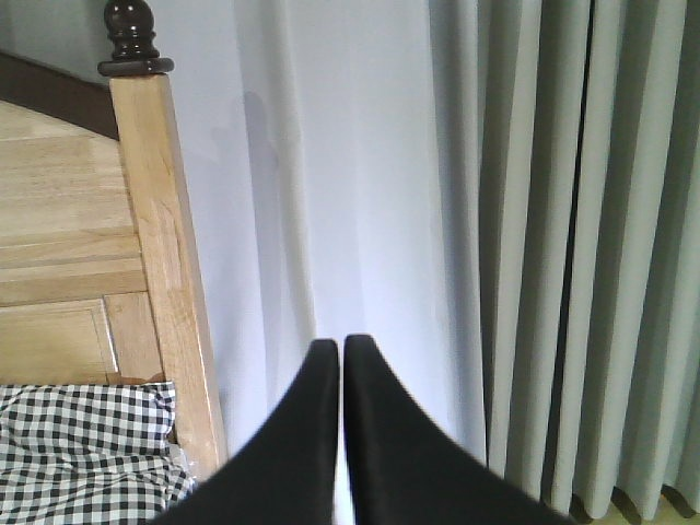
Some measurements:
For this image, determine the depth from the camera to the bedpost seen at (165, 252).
I'd estimate 757 mm.
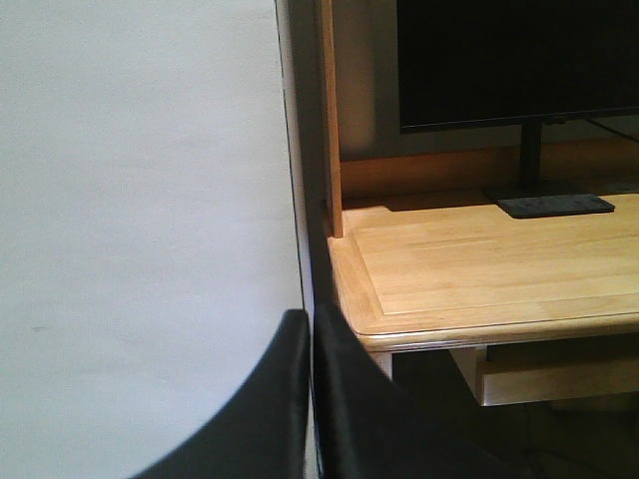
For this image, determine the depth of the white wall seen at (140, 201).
I'd estimate 789 mm.
